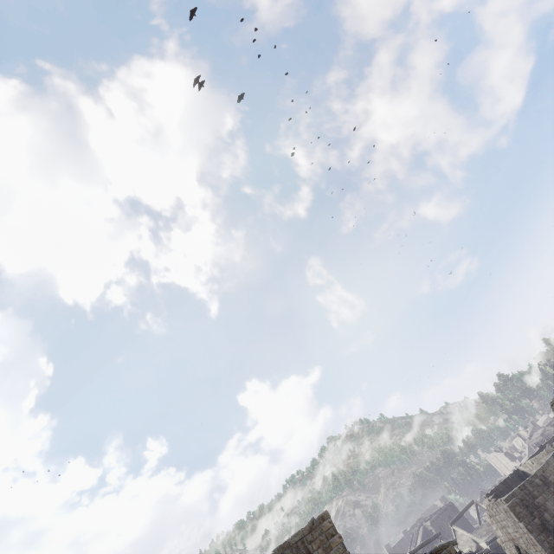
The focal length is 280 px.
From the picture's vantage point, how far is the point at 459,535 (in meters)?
36.8

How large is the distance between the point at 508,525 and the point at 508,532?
0.99m

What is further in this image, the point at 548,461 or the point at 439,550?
the point at 548,461

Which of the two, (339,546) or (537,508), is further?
(537,508)

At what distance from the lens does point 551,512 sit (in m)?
22.3

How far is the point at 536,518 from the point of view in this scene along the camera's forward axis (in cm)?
2181

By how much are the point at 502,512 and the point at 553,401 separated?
3022 centimetres

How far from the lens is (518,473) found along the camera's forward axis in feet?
105

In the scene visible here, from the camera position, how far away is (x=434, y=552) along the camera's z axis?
54.7 ft

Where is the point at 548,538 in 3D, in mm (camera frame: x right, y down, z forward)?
(20573, 19852, 21000)

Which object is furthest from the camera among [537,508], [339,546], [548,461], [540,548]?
[548,461]

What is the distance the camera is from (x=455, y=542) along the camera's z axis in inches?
665

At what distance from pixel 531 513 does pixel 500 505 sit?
1980 millimetres

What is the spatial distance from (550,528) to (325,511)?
19.2 m

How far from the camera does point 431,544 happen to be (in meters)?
48.0

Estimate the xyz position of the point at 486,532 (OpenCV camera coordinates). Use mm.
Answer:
(25766, 31397, 34000)

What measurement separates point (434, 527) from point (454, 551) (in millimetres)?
42125

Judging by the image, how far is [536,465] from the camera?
1192 inches

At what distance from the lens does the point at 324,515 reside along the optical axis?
17.7 metres

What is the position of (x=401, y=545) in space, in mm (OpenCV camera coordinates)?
(26654, 57673, 59438)

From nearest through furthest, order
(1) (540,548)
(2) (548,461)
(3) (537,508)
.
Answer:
(1) (540,548) → (3) (537,508) → (2) (548,461)

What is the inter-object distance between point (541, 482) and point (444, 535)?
33.4m
